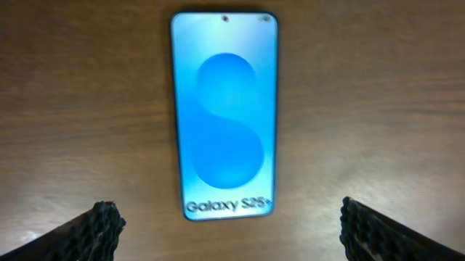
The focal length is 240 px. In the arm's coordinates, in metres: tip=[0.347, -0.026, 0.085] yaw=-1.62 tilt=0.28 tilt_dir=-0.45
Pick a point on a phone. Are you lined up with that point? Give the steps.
Phone: pixel (223, 42)
Going straight down, the gripper lands at: (218, 152)
Gap right in the picture ≈ 0.003 m
Gap up in the picture ≈ 0.080 m
Picture right, in the arm's axes = (cos(yaw), sin(yaw)) = (cos(-1.62), sin(-1.62)) = (-0.049, -0.999)
Picture up, in the arm's axes = (-sin(yaw), cos(yaw)) = (0.999, -0.049)
Move = gap right × picture right + gap up × picture up = 0.003 × (-0.049, -0.999) + 0.080 × (0.999, -0.049) = (0.080, -0.007) m
Target = tip + move = (0.347, -0.026) + (0.080, -0.007) = (0.427, -0.033) m
Distance to move = √(0.080² + (-0.007)²) = 0.080 m
Lined up (within 0.02 m)? 0.080 ≥ 0.02, so no
